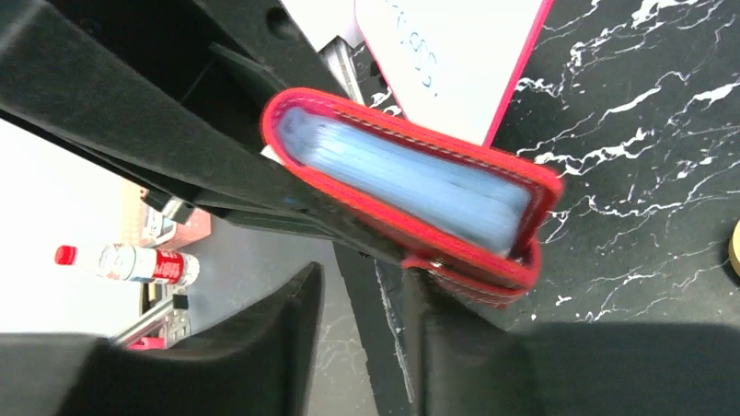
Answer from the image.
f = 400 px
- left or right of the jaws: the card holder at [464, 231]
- Right
